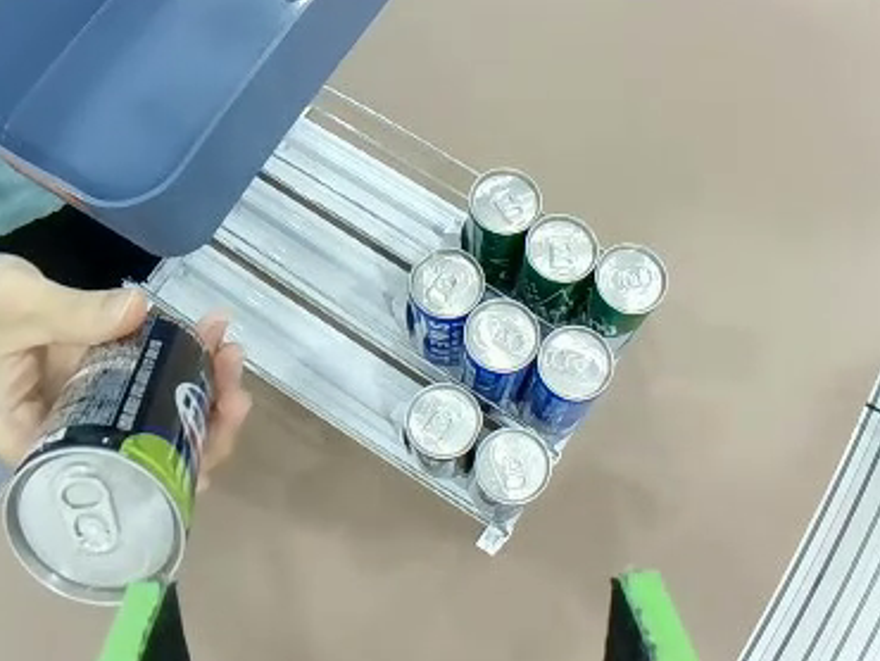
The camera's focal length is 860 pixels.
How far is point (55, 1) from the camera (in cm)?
52.5
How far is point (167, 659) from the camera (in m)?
0.130
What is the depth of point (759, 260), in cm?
72.8
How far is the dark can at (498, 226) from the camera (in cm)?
58.7
